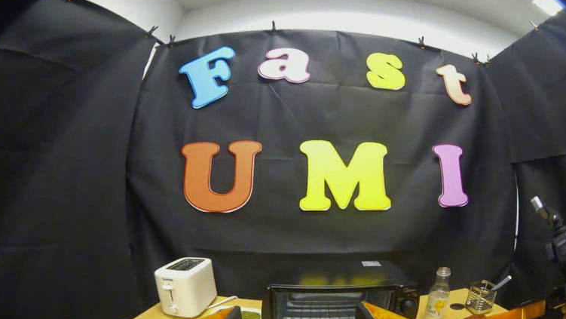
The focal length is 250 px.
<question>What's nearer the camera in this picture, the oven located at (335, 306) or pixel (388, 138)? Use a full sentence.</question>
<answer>From the camera's viewpoint, the closer of the oven located at (335, 306) and pixel (388, 138) is the oven located at (335, 306).</answer>
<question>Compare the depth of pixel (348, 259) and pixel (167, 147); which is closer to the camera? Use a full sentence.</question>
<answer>Looking at pixel (348, 259) and pixel (167, 147), the camera sits closer to pixel (348, 259).</answer>
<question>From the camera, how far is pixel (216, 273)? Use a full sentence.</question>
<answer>In this image, the depth of pixel (216, 273) is roughly 78.1 centimeters.</answer>
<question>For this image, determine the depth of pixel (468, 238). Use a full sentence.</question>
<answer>The z-distance from the camera to pixel (468, 238) is 73.6 centimeters.</answer>
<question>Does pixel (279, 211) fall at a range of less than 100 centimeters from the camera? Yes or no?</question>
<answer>Yes</answer>
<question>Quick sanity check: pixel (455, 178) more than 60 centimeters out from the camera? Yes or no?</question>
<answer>Yes</answer>
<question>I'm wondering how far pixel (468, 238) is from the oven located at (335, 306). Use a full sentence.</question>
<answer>The estimated distance from pixel (468, 238) to the oven located at (335, 306) is 67.1 centimeters.</answer>
